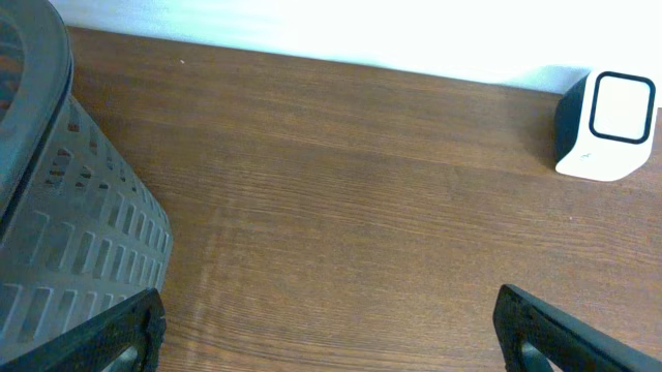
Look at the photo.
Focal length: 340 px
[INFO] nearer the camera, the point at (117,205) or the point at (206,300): point at (117,205)
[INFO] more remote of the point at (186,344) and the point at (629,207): point at (629,207)
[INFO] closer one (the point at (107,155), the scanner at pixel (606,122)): point at (107,155)
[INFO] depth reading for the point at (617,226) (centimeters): 44
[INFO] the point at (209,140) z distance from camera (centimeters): 46
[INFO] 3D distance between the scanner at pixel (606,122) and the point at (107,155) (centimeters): 54
